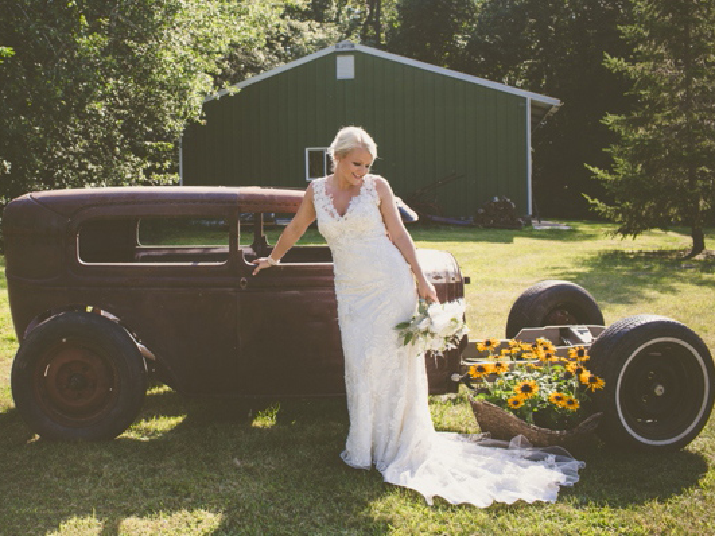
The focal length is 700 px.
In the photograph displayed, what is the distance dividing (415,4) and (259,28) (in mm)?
17266

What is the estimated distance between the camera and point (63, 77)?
14701 millimetres

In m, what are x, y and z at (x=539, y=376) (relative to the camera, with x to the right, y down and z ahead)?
(1.17, 0.70, 4.50)

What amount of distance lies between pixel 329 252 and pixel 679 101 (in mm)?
12018

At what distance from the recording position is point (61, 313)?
4528mm

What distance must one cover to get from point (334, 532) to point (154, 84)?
16.6 m

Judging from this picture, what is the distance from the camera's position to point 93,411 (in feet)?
14.7

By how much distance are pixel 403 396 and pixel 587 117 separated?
100 feet

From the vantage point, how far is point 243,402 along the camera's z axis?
5.47 m

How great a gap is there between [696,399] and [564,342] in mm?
1208

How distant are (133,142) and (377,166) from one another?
26.1 ft

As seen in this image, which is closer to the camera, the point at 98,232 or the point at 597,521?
the point at 597,521

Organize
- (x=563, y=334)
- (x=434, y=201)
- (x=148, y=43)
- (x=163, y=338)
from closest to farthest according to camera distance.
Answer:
(x=163, y=338)
(x=563, y=334)
(x=148, y=43)
(x=434, y=201)

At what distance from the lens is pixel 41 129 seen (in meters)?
15.1

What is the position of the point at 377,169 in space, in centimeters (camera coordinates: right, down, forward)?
(67, -329, 2322)

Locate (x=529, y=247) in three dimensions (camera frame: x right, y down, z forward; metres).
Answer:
(3.98, -0.48, 16.22)

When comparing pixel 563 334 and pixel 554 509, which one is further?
pixel 563 334

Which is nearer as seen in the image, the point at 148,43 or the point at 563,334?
the point at 563,334

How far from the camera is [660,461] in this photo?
423cm

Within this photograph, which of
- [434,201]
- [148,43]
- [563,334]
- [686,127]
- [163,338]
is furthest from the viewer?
[434,201]

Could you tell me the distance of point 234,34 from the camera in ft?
66.8

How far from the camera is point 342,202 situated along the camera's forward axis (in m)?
4.15

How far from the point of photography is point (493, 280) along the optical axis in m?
11.0
